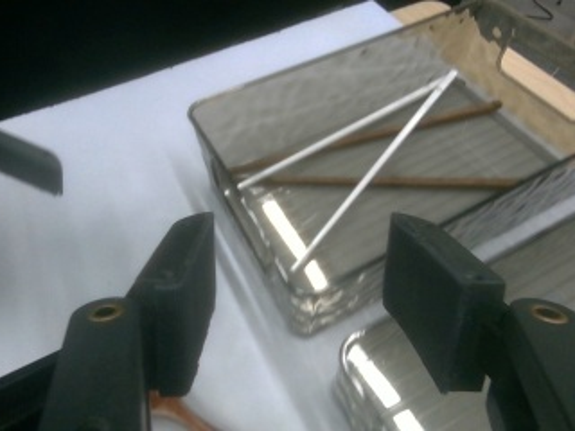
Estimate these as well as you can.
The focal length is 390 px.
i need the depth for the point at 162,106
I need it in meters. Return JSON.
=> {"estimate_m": 0.367}
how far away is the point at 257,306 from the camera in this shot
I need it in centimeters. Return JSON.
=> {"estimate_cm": 25.9}
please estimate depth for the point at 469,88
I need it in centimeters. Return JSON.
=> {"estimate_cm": 37.1}
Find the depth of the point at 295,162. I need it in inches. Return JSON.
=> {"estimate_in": 12.7}
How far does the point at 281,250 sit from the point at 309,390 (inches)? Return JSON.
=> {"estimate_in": 3.7}
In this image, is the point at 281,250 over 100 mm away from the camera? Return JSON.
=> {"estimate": true}
